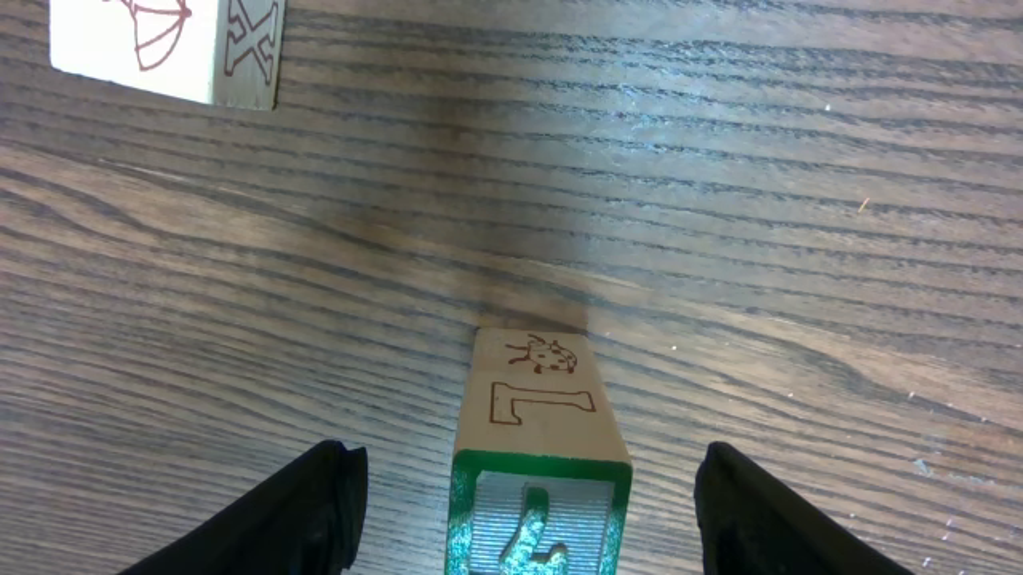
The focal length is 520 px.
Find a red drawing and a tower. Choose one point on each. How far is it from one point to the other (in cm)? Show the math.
Red drawing: pixel (168, 50), depth ≈ 9.4 cm
Tower: pixel (536, 422), depth ≈ 9.4 cm
Difference across the image ≈ 9.5 cm
Depth difference = 9.4 - 9.4 = 0.0 cm
Straight-line distance = √(difference across the image² + depth difference²) = √(9.5² + 0.0²) = 9.5 cm
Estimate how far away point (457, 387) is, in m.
0.145
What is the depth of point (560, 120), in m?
0.126
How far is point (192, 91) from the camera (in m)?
0.096
